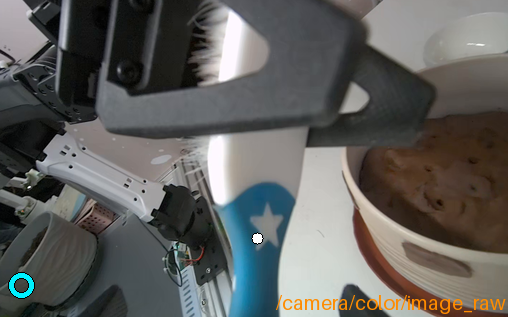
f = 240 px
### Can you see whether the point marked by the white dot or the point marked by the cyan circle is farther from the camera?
the point marked by the cyan circle

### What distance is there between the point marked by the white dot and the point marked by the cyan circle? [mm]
755mm

